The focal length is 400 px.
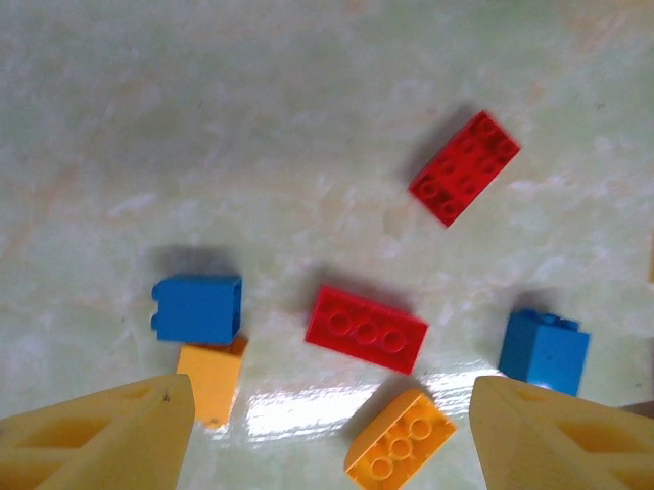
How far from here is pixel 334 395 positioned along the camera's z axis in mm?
247

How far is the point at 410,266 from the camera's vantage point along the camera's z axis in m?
0.246

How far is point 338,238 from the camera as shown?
0.242 m

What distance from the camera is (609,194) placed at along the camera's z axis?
0.825ft

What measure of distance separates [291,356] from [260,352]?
0.063 feet

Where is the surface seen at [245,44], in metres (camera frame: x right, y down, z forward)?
(-0.047, -0.117, 0.233)

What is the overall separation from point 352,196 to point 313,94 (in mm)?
64

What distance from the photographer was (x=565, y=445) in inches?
2.38

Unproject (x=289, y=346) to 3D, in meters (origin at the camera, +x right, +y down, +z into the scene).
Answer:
(-0.023, 0.062, 0.244)

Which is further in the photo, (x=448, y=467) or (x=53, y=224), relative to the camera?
(x=448, y=467)

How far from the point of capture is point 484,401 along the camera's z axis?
8.2 cm

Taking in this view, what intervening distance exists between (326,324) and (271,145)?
0.109 meters

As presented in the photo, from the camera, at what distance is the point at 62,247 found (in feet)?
0.763

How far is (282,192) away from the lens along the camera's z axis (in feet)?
0.783

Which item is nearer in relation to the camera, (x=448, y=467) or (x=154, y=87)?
(x=154, y=87)

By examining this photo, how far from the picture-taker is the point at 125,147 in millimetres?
232

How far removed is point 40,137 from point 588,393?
370mm

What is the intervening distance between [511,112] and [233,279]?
7.67 inches

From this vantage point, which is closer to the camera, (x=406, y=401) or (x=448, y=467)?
(x=406, y=401)

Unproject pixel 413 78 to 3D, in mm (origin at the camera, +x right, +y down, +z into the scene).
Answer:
(52, -100, 240)

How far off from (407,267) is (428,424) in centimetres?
9.2
